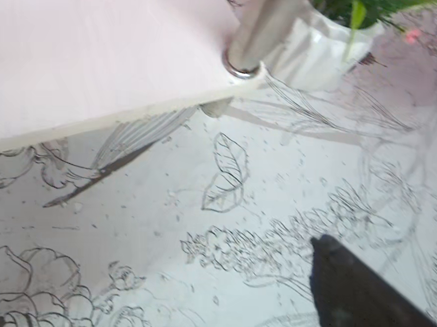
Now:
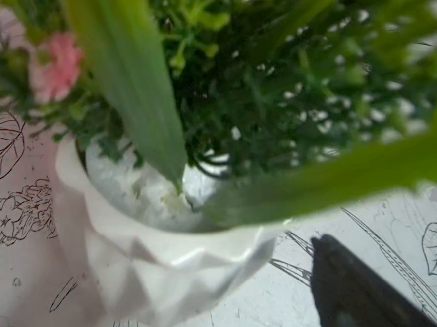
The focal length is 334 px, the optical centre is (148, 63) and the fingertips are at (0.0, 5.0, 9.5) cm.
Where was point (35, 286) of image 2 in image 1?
[227, 313]
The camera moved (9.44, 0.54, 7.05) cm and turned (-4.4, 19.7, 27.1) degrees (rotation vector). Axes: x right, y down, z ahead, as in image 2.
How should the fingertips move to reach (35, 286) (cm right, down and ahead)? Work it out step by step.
Match in image 1: (227, 313)
Lens distortion: small
Corrected for the turn = (227, 313) rotated by (4.4, -19.7, -27.1) degrees = (201, 230)
Disparity in x = 201 - 35 = 166 px
Pixels from centre = 201 - 148 = 53 px
Depth = (focal length * move right - pixels from centre * move ahead) / disparity = (334 * 9.44 - 53 * 7.05) / 166 = (3152.96 - 373.65) / 166 = 2779.31 / 166 = 16.7 cm
Right of the camera: about -5.6 cm
Down from the camera: about 10.5 cm
From the fingertips = (right, down, depth) - fingertips = (-5.6, 10.5, 16.7) - (0.0, 5.0, 9.5) = (-5.6, 5.5, 7.2) cm
Between the fingers? no
